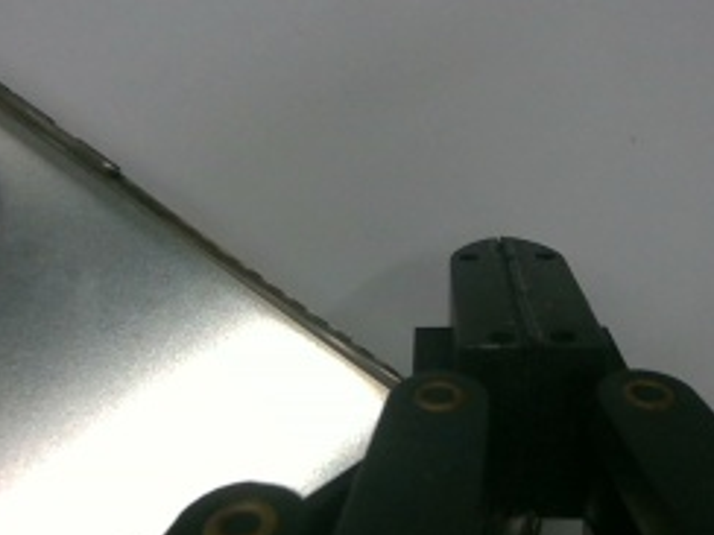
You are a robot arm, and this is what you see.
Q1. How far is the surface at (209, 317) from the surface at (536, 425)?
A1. 7.1 cm.

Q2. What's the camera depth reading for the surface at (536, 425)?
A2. 6.9 cm.

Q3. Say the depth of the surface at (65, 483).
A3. 11.4 cm.

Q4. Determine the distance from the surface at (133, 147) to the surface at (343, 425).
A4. 7.6 cm.

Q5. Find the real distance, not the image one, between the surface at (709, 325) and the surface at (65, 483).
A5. 11.5 cm.

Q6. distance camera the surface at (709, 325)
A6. 10.9 cm.

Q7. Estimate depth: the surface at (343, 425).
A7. 10.2 cm.

